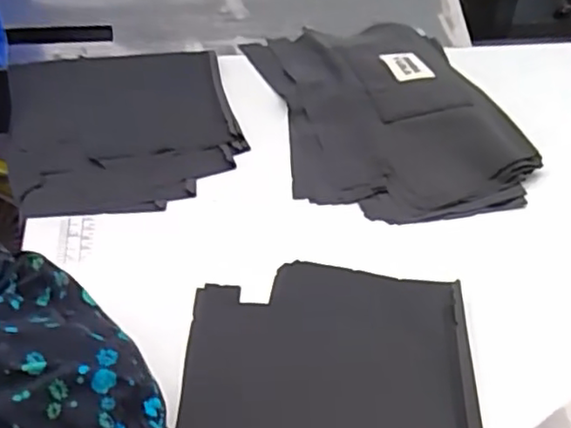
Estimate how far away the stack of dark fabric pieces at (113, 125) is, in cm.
53.1
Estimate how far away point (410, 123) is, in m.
0.537
